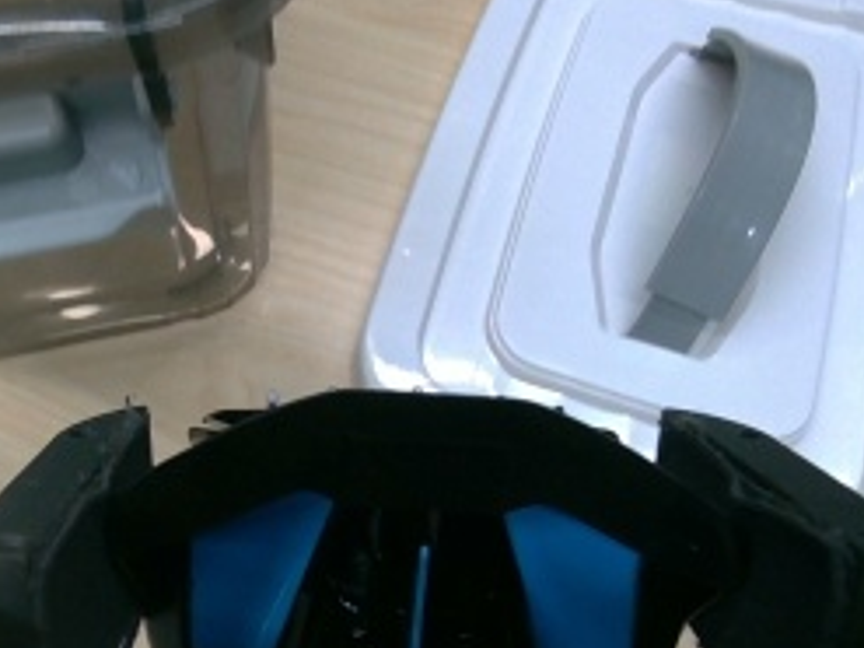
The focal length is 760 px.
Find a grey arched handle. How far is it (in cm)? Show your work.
Position in the image: (708, 264)
Opposite edges: (694, 341), (766, 52)
Apparent span = √((766 - 694)² + (341 - 52)²) = 298 px
Physical span ≈ 8.9 cm
Distance = focal length · physical span / apparent span = 760 · 8.9 / 298 = 22.7 cm
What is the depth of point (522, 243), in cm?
24.5
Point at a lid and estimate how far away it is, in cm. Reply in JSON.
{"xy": [592, 124], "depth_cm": 26.5}
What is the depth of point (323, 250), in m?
0.253
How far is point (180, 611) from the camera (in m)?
0.082
